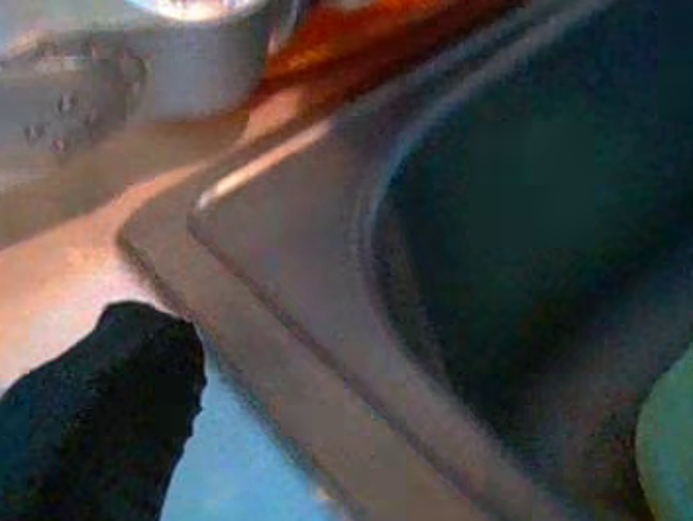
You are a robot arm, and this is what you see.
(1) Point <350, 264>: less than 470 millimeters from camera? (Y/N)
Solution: Y
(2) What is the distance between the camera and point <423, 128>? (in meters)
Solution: 0.274 meters
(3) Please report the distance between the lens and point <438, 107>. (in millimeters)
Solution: 279 millimeters
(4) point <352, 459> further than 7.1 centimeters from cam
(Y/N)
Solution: Y
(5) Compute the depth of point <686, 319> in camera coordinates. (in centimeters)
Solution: 35.5 centimeters
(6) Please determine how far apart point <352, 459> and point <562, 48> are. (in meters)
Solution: 0.200 meters
